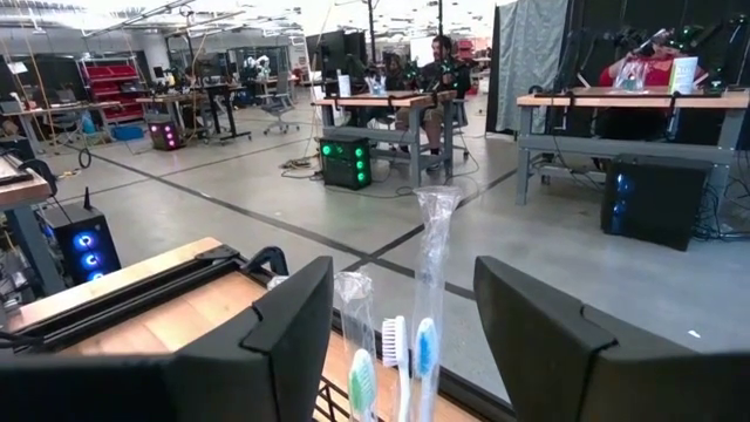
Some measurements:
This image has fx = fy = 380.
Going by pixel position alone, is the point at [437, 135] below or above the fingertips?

Above

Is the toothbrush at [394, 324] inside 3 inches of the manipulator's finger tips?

No

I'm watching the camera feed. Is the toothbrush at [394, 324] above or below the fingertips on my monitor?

Below

